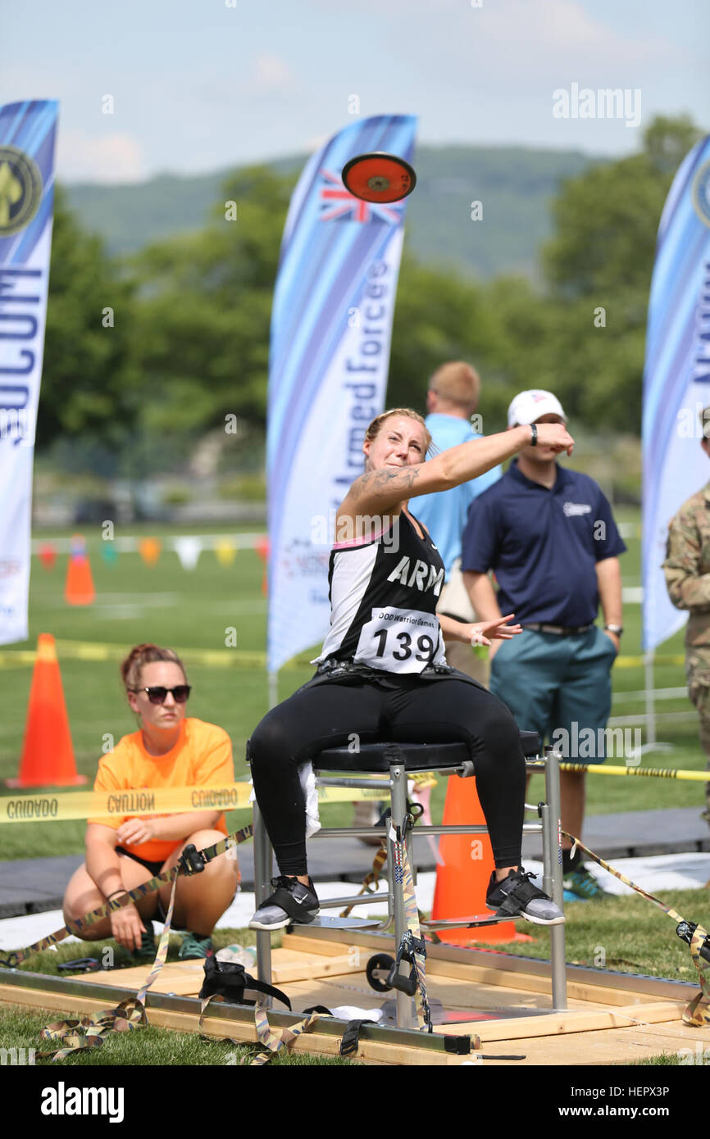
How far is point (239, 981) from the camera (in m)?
10.352
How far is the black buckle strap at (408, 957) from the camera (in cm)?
923.4
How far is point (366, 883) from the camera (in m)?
12.234
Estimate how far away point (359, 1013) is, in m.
10.219
